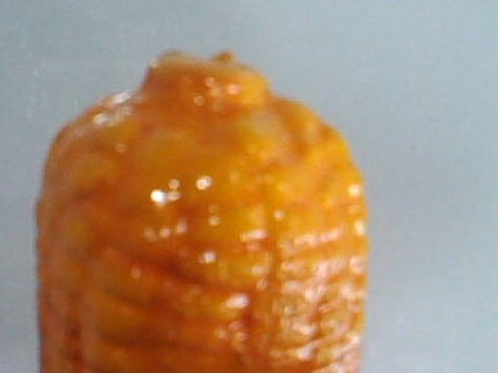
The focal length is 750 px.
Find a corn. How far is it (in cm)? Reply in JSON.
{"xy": [203, 246], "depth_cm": 8.2}
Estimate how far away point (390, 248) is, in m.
0.15
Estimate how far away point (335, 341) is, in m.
0.09
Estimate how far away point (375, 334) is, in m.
0.15
